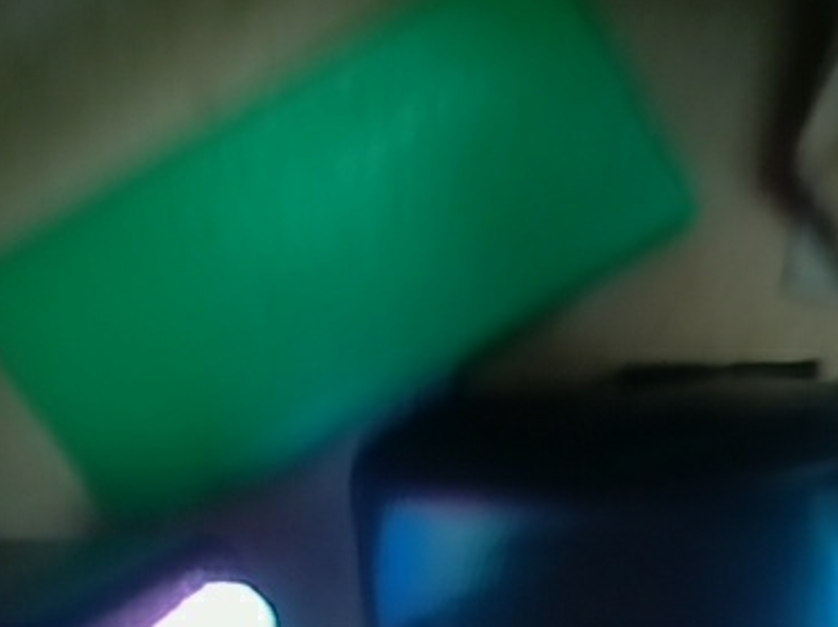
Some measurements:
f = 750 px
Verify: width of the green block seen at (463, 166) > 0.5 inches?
Yes.
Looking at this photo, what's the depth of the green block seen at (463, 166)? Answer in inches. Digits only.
2.7
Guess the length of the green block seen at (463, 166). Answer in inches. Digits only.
2.5
